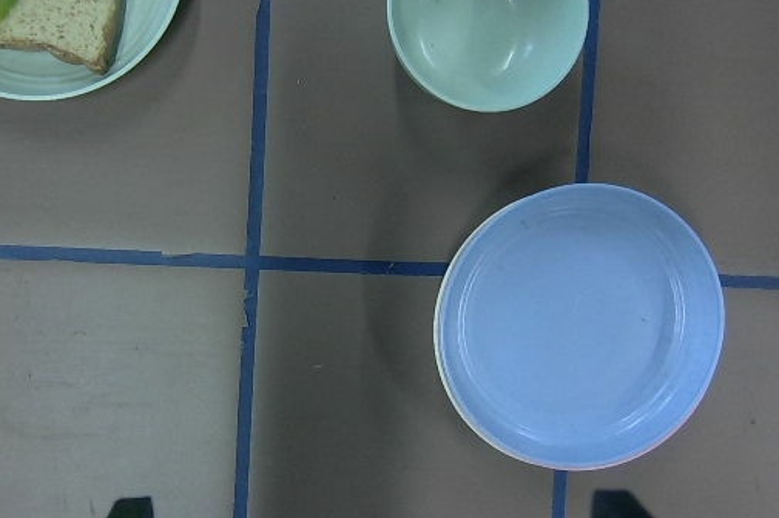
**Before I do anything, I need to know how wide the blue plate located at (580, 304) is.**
209mm

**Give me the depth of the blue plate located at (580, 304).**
532mm

